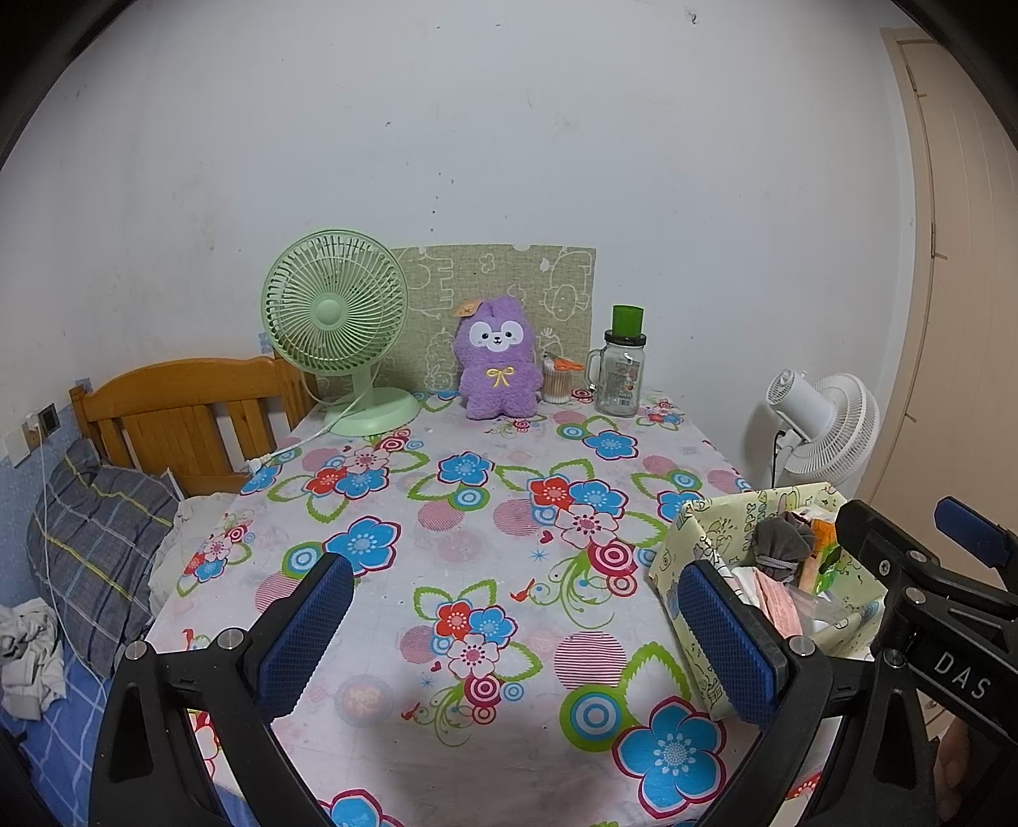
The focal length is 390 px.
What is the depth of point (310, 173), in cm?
53.3
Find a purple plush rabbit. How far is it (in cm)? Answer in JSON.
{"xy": [500, 363], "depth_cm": 62.6}
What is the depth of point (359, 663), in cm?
25.9
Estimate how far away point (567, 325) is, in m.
0.724
